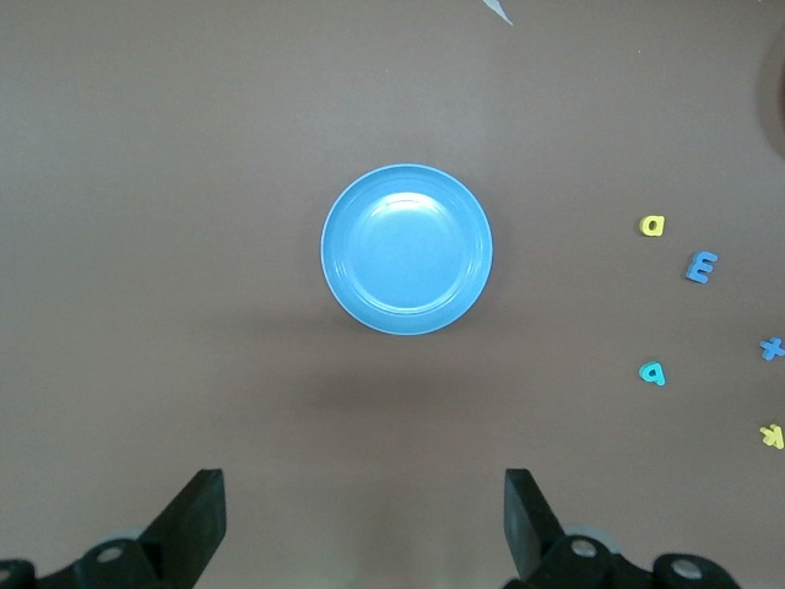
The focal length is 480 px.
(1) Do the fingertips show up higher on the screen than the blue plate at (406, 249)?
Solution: no
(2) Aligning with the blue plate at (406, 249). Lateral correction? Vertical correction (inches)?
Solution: right by 0.9; up by 3.4
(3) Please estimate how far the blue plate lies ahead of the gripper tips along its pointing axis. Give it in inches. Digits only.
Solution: 16.2
